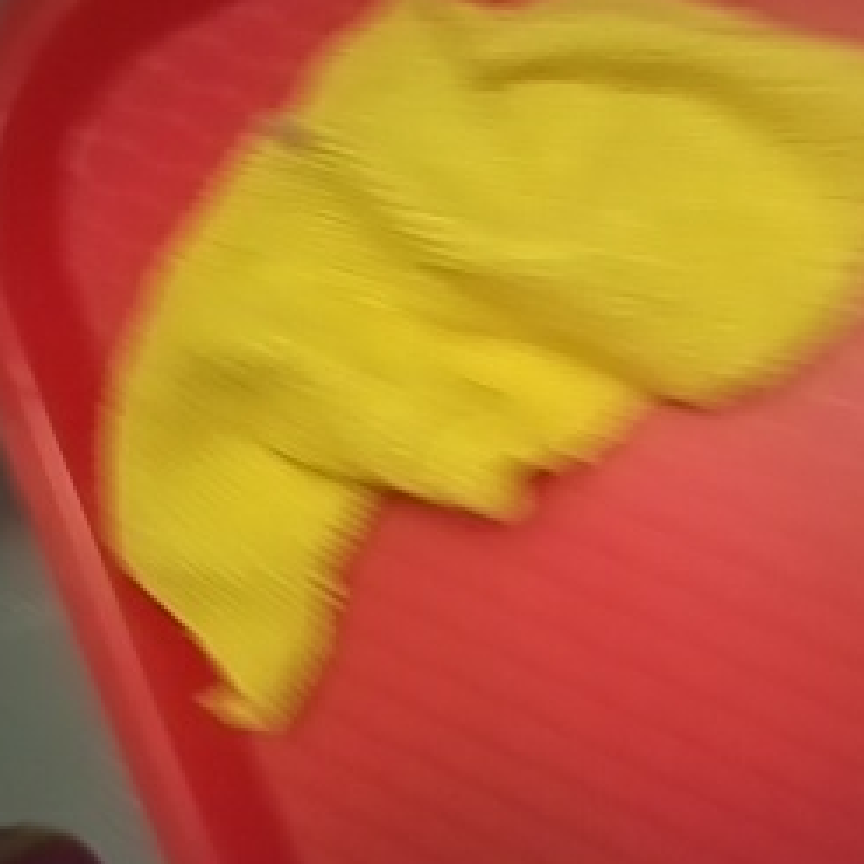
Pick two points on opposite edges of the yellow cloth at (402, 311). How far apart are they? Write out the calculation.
Actual size ≈ 14.6 cm
Edge pixels: (107, 519), (797, 35)
Apparent size = sqrt((797 - 107)^2 + (519 - 35)^2) = 843 px
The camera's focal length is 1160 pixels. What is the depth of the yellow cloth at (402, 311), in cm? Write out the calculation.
Depth = focal length * actual size / apparent size = 1160 * 14.6 / 843 = 20.1 cm
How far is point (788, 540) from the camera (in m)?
0.204
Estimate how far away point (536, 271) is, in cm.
18.7
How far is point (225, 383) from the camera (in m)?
0.197
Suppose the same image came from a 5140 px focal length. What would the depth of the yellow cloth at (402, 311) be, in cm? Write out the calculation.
Depth = focal length * actual size / apparent size = 5140 * 14.6 / 843 = 89.0 cm
